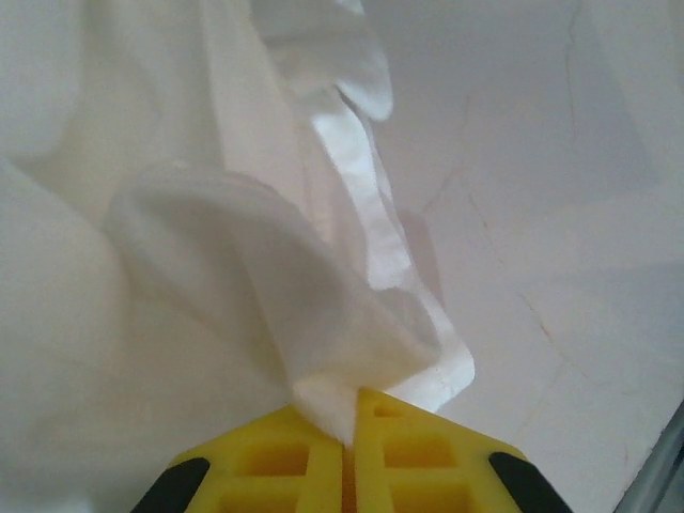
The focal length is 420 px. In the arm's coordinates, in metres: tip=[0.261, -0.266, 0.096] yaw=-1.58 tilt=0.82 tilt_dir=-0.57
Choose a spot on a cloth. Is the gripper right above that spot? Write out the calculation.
Cloth: pixel (207, 271)
Spot straight below the gripper: (255, 388)
Gap right in the picture ≈ -0.020 m
Gap up in the picture ≈ 0.041 m
Picture right, in the arm's axes = (cos(yaw), sin(yaw)) = (cos(-1.58), sin(-1.58)) = (-0.009, -1.000)
Picture up, in the arm's axes = (-sin(yaw), cos(yaw)) = (1.000, -0.009)
Move = gap right × picture right + gap up × picture up = -0.020 × (-0.009, -1.000) + 0.041 × (1.000, -0.009) = (0.041, 0.020) m
Goal = tip + move = (0.261, -0.266) + (0.041, 0.020) = (0.302, -0.246) m
Length of the move = √(0.041² + 0.020²) = 0.046 m
Lined up (within 0.02 m)? 0.046 ≥ 0.02, so no
